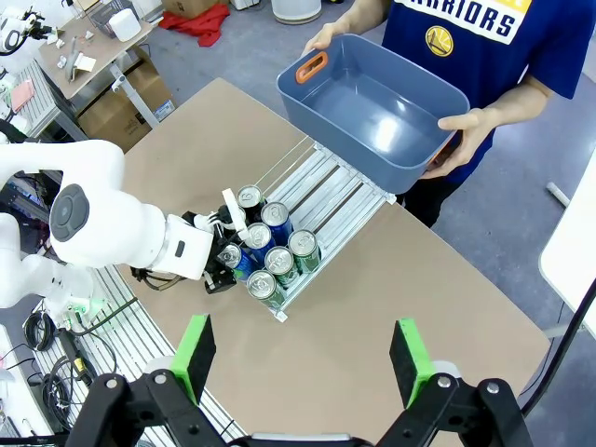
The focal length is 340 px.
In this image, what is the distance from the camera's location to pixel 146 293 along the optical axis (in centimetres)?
75.6

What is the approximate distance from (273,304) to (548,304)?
156.2cm

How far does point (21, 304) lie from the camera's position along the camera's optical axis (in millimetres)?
1725

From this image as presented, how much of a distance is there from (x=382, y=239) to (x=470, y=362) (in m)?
0.333

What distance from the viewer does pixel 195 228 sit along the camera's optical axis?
43.6 cm

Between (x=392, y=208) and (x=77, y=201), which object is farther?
(x=392, y=208)

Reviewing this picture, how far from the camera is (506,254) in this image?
152.4 cm

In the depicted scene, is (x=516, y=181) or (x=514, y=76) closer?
(x=514, y=76)

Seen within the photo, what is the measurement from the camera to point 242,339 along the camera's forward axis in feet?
2.268

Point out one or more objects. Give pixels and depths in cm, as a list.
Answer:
- dispenser [327,200]: 77.5 cm
- bin [373,101]: 59.5 cm

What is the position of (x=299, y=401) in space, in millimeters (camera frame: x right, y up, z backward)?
(5, -342, -629)

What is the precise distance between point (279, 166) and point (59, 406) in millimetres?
995

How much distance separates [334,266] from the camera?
0.721 m

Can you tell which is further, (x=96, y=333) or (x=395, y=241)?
(x=96, y=333)

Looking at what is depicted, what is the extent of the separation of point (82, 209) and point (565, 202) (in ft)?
7.002

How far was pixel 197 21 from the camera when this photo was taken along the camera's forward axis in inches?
93.70

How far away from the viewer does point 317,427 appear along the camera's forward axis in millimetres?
605

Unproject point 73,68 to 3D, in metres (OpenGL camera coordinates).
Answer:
(-1.116, 0.819, -1.276)
